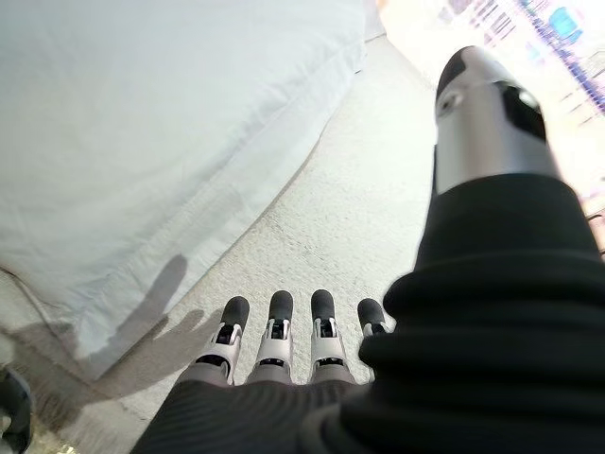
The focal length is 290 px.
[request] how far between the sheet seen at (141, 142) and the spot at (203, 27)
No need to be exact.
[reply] 0.11 metres
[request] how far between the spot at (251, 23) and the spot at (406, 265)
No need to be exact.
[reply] 0.27 metres
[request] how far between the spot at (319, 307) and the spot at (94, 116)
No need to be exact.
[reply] 0.21 metres
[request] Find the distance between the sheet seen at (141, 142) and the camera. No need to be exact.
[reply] 0.22 metres
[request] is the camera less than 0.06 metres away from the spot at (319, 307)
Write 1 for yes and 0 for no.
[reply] 0
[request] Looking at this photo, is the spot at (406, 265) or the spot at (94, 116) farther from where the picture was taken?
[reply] the spot at (406, 265)
